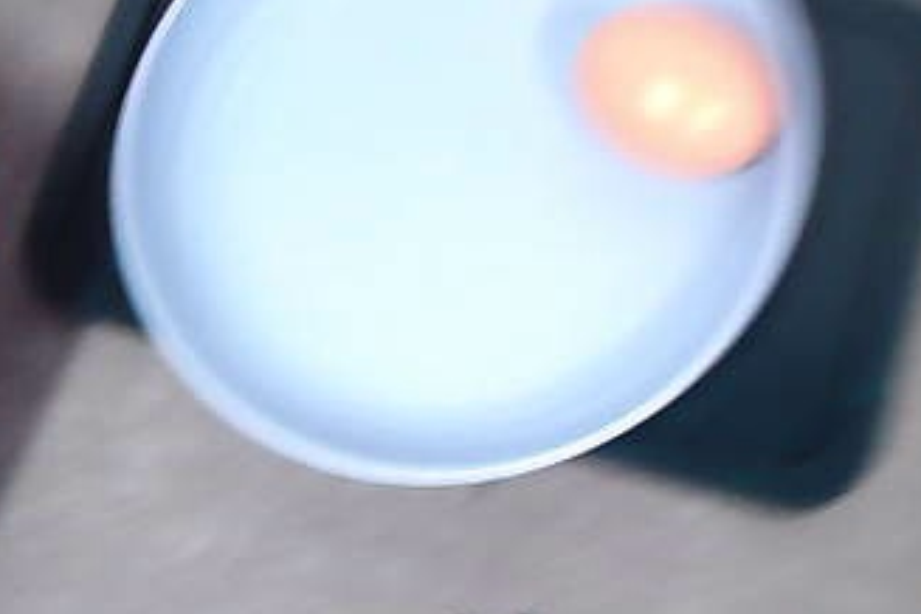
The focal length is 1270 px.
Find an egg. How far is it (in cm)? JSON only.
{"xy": [674, 85], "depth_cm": 34.2}
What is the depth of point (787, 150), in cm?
35.0
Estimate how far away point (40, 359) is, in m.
0.395
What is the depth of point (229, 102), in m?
0.393
